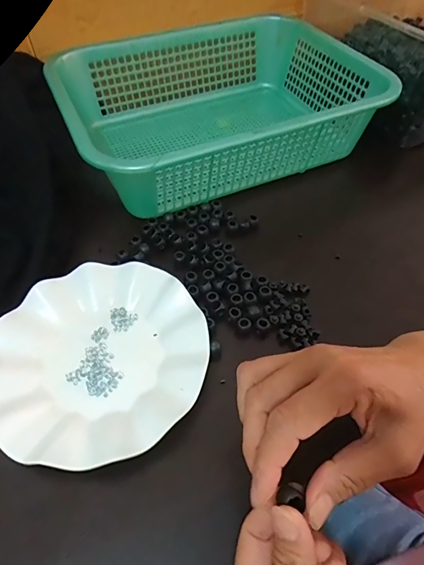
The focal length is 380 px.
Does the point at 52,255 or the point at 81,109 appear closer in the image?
the point at 52,255

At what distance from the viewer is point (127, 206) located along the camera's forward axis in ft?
1.435

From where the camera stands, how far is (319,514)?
0.197 m

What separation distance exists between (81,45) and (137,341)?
0.415 meters

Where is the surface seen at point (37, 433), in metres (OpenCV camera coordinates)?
(-0.134, 0.116, 0.289)

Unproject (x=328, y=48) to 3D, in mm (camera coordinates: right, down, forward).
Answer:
(162, -327, 525)

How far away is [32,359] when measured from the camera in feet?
1.073

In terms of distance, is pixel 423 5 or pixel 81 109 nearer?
pixel 81 109

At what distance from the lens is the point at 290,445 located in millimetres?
194

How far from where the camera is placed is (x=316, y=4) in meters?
0.552

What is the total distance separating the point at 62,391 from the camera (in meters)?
0.317

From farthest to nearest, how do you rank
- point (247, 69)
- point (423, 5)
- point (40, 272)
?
point (423, 5), point (247, 69), point (40, 272)

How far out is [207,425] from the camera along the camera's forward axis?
309 millimetres

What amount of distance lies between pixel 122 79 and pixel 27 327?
1.306 ft

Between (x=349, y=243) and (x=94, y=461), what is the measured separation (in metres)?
0.332

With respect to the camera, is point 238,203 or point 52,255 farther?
point 238,203

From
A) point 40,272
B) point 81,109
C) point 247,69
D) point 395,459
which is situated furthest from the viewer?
point 247,69

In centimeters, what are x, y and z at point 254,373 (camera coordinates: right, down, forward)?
(2.7, 5.7, 23.8)

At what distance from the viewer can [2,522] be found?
0.265 metres

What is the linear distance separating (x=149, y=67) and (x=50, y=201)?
0.282 m

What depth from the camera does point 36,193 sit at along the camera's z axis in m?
0.405

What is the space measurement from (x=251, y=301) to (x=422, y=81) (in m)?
0.352

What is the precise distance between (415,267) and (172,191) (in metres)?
0.275
